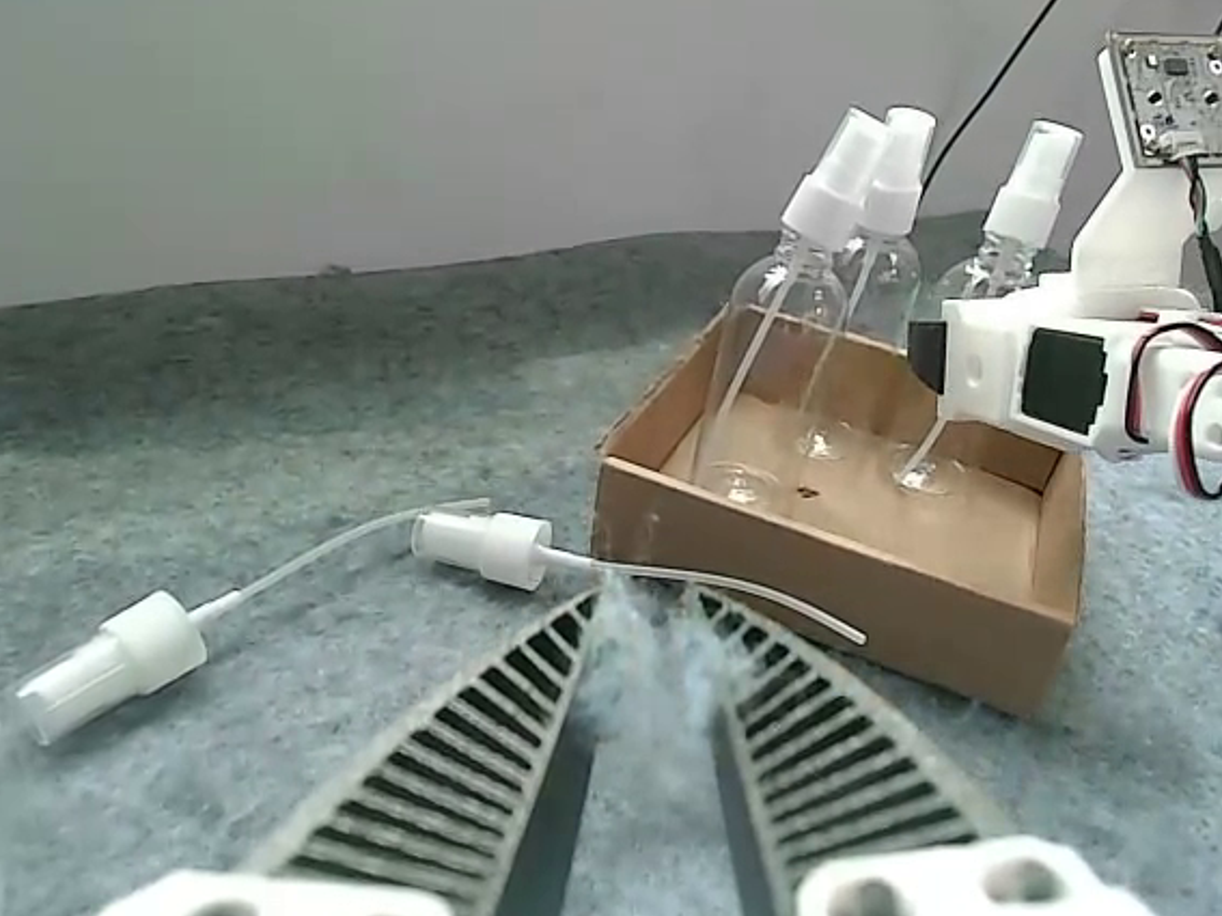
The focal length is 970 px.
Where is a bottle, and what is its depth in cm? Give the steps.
Pixel: (785, 315)
Opposite edges: (735, 287), (844, 320)
Size in pixels = sqrt((844 - 735)**2 + (320 - 287)**2) = 114 px
True size ~ 4.0 cm
Distance = focal length * true size / size in pixels = 970 * 4.0 / 114 = 34.0 cm
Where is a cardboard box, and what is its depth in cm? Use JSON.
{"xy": [957, 583], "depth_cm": 28.5}
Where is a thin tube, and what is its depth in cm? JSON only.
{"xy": [570, 561], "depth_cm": 31.0}
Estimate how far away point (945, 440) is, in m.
0.422
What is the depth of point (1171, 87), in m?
0.253
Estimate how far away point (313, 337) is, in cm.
42.7
